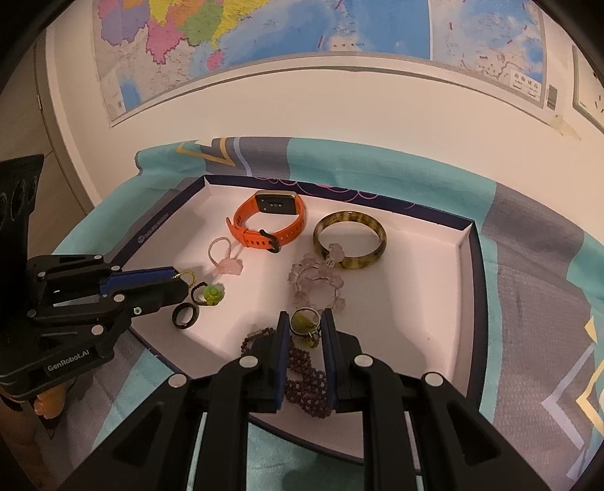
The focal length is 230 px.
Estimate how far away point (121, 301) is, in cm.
9.7
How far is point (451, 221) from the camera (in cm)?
16.8
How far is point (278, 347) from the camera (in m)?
0.090
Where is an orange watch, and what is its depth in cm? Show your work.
Pixel: (265, 201)
Endpoints: (241, 243), (299, 196)
Size in the image = √((299 − 241)² + (243 − 196)²) = 75 px
True size ≈ 6.8 cm
Distance = focal length × true size ÷ size in the image = 230 × 6.8 ÷ 75 = 20.9 cm
